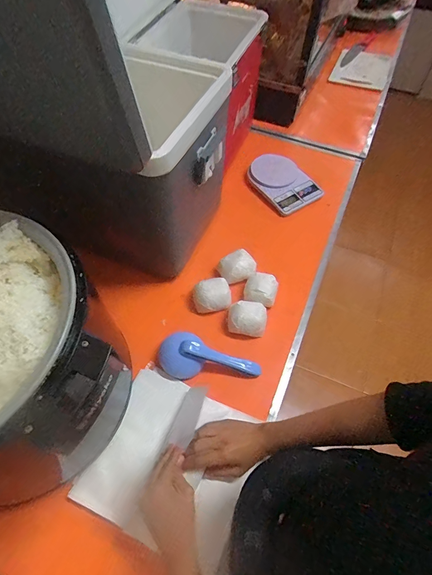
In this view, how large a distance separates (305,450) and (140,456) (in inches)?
12.12

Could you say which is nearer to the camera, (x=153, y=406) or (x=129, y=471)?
(x=129, y=471)

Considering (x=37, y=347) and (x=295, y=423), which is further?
(x=295, y=423)

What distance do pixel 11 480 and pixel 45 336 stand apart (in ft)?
1.001

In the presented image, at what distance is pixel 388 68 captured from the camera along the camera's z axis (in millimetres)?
1402

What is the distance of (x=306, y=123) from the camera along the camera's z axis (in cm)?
118.0

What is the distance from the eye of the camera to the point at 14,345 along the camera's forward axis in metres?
0.416

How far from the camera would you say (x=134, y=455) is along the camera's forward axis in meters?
0.601

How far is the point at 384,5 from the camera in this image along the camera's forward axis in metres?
1.373

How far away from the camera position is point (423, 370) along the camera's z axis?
5.515 ft

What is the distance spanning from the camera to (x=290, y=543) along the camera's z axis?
446 millimetres

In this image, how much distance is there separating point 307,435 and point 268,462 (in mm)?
75

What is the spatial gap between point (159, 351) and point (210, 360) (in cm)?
11.0

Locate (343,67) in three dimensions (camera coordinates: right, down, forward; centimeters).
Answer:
(54.6, -94.8, 144.3)

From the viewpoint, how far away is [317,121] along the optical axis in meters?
1.153

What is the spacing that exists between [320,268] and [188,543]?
0.558 meters

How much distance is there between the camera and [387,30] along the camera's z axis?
5.084 ft

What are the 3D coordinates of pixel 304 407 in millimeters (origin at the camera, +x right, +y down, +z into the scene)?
(448, 615, 1663)

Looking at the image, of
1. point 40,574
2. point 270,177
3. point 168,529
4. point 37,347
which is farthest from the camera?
point 270,177

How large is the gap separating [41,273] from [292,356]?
0.511 metres

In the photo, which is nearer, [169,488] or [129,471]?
[169,488]

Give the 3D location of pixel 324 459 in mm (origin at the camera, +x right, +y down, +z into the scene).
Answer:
(158, 251, 474)

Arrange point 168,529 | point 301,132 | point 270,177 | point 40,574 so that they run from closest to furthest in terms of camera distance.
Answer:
point 168,529, point 40,574, point 270,177, point 301,132
